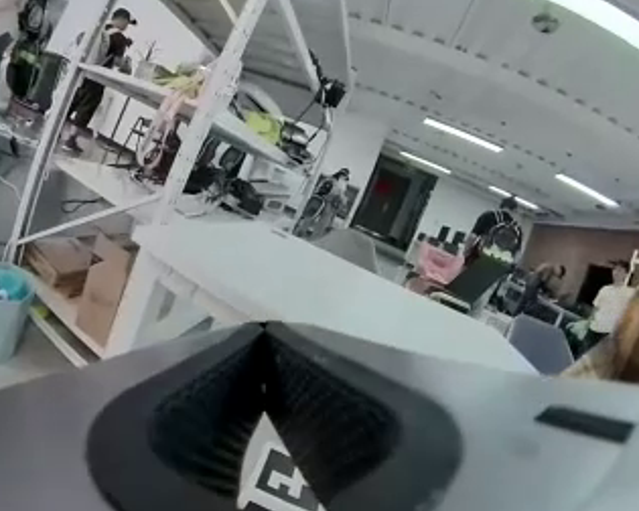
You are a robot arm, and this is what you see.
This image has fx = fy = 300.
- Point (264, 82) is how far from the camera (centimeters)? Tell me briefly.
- From where the picture was taken, point (264, 82) is about 163.2 cm away.
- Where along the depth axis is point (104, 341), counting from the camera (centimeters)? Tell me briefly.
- Along the camera's viewing axis, point (104, 341) is 86.8 cm out.
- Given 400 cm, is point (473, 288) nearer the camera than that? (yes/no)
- Yes.
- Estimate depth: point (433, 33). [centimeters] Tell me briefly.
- Point (433, 33) sits 259.3 cm from the camera.
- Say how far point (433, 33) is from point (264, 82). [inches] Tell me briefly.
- As the crow flies, point (433, 33) to point (264, 82) is 85.6 in.
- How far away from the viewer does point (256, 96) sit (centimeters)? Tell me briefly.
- The range from the camera to point (256, 96) is 122.6 cm.
